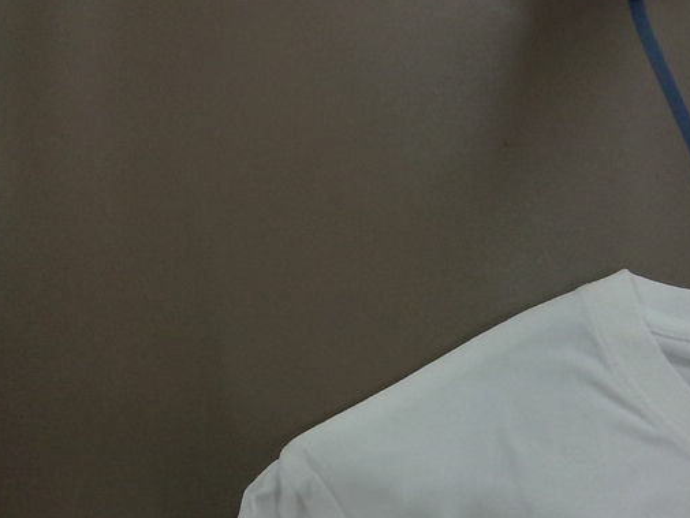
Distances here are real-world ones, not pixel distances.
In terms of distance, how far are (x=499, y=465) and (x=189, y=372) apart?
0.454 ft

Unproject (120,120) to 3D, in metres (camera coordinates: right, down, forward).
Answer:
(-0.115, -0.071, 0.328)

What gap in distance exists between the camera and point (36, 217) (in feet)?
0.98

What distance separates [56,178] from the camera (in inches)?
12.22

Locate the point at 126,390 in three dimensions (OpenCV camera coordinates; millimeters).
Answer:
(-93, 56, 268)

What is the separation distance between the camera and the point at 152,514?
0.811ft

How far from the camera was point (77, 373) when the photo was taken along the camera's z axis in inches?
10.61

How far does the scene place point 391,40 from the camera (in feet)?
1.21

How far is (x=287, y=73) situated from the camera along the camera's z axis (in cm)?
35.2

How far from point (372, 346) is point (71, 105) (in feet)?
0.65

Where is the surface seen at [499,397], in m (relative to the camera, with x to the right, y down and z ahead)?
(0.068, 0.061, 0.278)

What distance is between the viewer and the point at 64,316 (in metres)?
0.28

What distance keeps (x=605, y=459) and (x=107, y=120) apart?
28.7 centimetres

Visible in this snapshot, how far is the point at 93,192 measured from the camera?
1.013 feet

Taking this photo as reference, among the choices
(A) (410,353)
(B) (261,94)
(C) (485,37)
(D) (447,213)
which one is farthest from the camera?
(C) (485,37)

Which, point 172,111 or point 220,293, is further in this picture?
point 172,111

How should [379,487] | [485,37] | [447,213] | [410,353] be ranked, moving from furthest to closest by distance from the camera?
[485,37] → [447,213] → [410,353] → [379,487]

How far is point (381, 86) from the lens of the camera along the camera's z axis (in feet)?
1.16

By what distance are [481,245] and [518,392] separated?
0.245 ft

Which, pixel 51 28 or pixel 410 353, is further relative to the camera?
pixel 51 28

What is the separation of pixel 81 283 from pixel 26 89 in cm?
11.8

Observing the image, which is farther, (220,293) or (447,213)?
(447,213)

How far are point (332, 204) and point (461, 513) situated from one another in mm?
154
